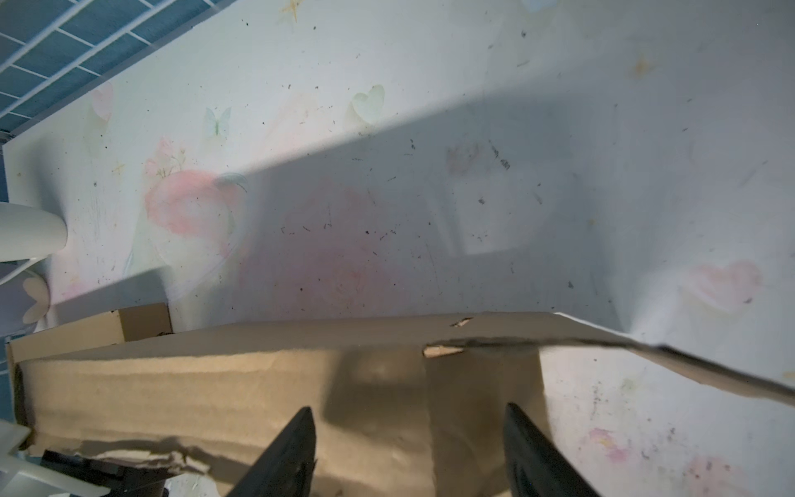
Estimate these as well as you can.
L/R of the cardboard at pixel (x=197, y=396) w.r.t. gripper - Left
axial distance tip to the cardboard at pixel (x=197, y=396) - 26 millimetres
